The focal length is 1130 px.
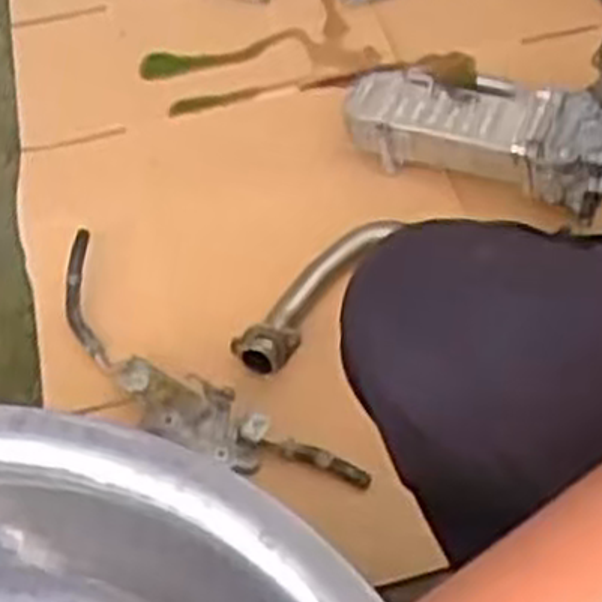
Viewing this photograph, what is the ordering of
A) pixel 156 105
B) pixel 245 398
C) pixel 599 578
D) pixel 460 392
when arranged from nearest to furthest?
pixel 599 578 → pixel 460 392 → pixel 245 398 → pixel 156 105

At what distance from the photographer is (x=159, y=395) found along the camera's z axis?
112.1 centimetres

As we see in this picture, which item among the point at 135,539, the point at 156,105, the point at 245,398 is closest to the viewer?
the point at 135,539

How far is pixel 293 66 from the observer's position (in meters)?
1.450

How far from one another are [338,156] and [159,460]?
0.917 metres

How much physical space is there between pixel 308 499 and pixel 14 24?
2.704 ft

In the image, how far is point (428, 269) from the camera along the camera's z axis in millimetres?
534

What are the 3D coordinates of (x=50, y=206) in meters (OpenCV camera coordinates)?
(-0.298, -0.114, 1.357)

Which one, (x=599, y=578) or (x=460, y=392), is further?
(x=460, y=392)

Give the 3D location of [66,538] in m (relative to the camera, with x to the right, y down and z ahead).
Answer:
(-0.114, 0.115, 0.569)

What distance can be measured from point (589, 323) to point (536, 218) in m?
0.799

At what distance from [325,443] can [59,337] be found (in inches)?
12.83

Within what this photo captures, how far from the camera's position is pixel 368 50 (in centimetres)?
146.0

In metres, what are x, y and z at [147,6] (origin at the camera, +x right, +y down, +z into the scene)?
(-0.209, -0.402, 1.529)

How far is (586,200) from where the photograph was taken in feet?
3.955

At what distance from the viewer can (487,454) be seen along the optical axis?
51.2cm

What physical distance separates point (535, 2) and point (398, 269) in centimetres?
112.9

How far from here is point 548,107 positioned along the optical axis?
3.950 feet

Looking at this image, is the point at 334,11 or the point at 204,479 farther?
the point at 334,11

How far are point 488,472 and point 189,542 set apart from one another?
0.468ft

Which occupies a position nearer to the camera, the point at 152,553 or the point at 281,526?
the point at 281,526

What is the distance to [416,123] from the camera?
125.5cm

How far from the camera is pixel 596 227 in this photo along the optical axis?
1237 millimetres
